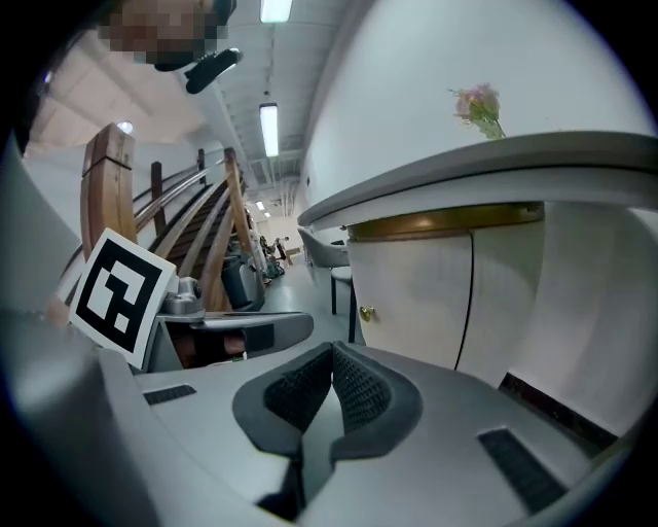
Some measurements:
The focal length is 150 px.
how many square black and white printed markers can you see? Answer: just one
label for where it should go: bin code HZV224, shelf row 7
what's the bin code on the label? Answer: the bin code is HZV224.
Could you estimate how far the spot at (435, 288) is from the camera? Use a full sentence. Answer: Measured from the camera, the spot at (435, 288) is 16.0 cm away.
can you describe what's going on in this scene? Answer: it's a wide fisheye view from a gripper in a long indoor space with white walls and ceiling lights. there's a pale cabinet with a curved top on the right, and wooden posts and railings on the left. a chair and some other clutter sit further back.
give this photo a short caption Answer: gripper beside a white cabinet indoors
Which is farther away in this picture, the point @ (365, 313) or the spot at (213, 251)? Use a full sentence. Answer: Given the point @ (365, 313) and the spot at (213, 251), the farther one from the lens is the spot at (213, 251).
